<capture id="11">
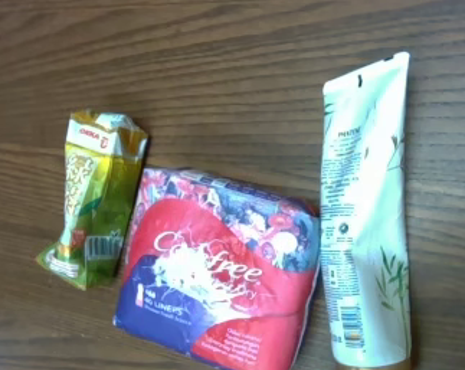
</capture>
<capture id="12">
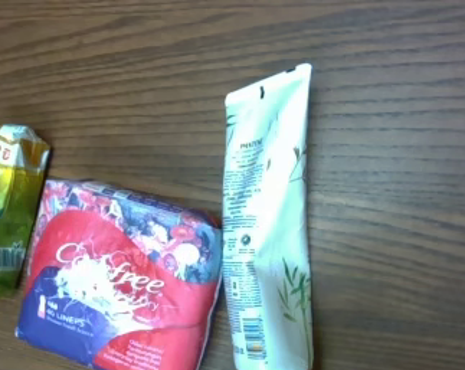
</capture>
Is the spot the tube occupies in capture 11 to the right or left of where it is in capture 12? Right
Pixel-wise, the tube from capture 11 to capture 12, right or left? Left
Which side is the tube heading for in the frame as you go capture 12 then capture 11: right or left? Right
